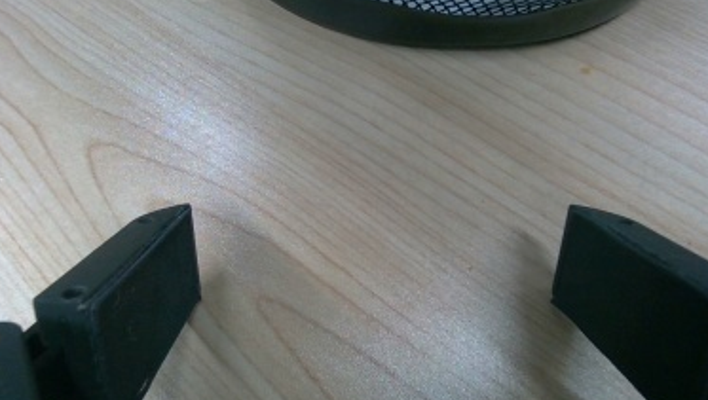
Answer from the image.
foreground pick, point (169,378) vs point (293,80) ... point (169,378)
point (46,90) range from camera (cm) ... 12.2
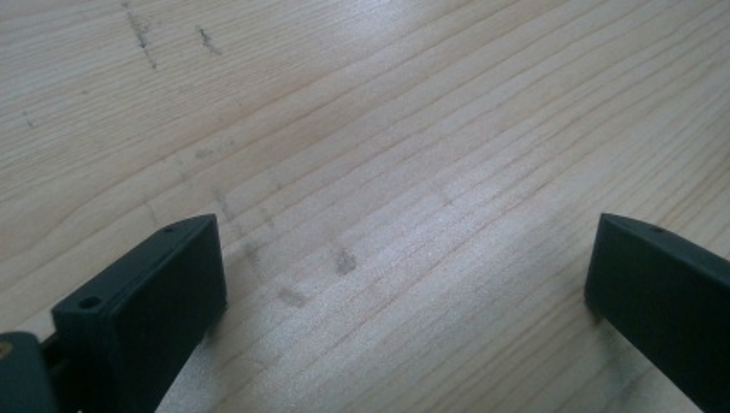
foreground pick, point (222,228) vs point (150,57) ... point (222,228)
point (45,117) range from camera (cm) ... 12.2
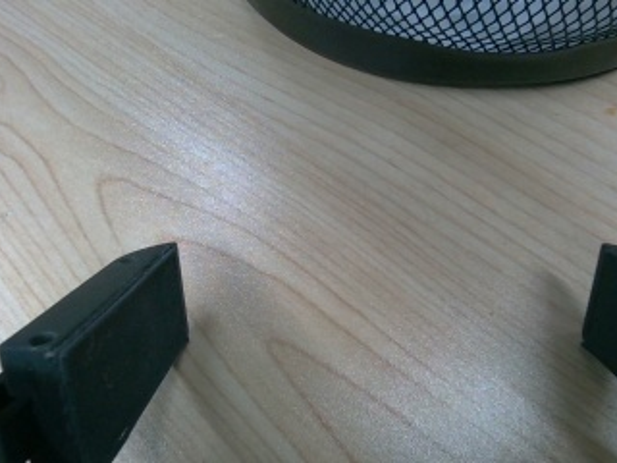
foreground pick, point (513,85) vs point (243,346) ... point (243,346)
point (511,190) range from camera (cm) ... 10.8
